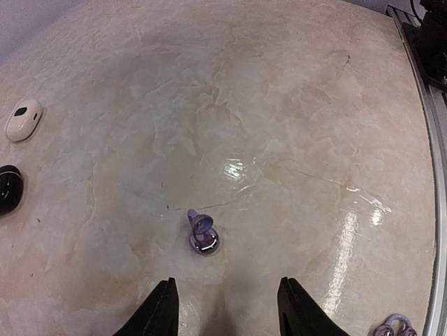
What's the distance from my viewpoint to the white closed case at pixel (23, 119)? The distance from the camera to the white closed case at pixel (23, 119) is 19.6 cm.
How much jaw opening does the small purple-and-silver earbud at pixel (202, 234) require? To fit around the small purple-and-silver earbud at pixel (202, 234), the fingers should spread 1.5 cm.
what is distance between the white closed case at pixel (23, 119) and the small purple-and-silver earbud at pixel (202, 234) Measured point to point, the white closed case at pixel (23, 119) and the small purple-and-silver earbud at pixel (202, 234) are 22.4 cm apart.
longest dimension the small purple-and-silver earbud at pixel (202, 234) Taking its longest dimension, the small purple-and-silver earbud at pixel (202, 234) measures about 2.5 cm.
